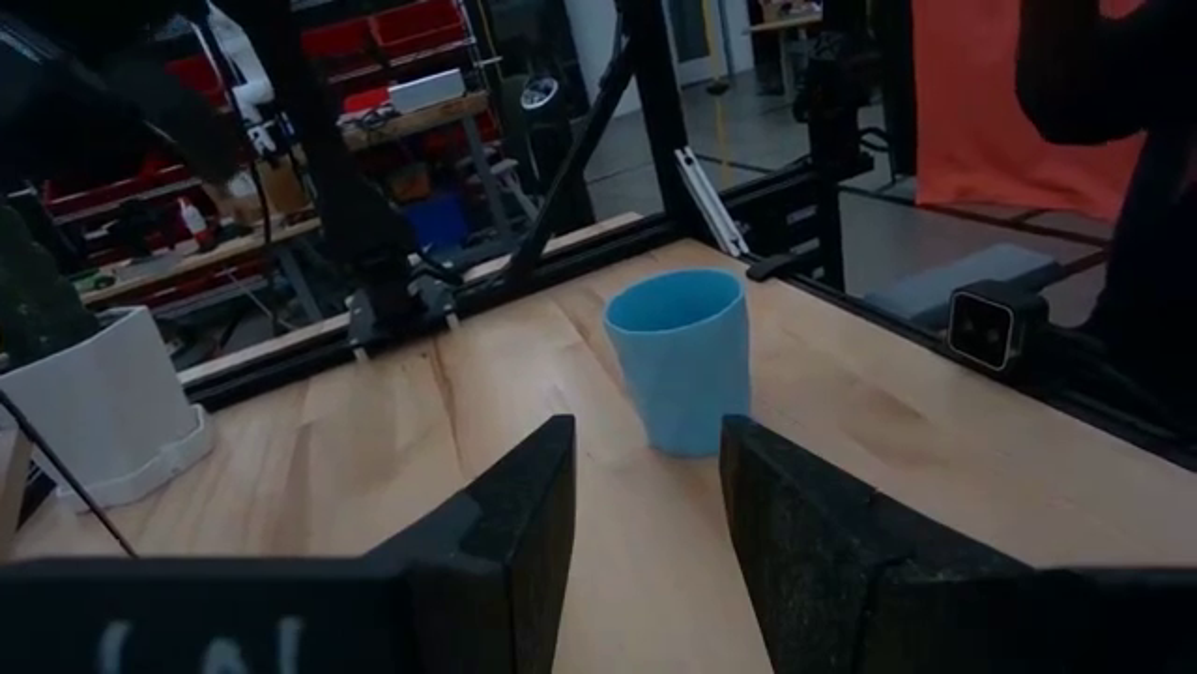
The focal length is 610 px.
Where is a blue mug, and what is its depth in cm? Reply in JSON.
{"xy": [676, 300], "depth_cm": 41.3}
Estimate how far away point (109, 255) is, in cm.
281.0
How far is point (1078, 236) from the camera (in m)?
2.37
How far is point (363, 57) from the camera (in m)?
3.63
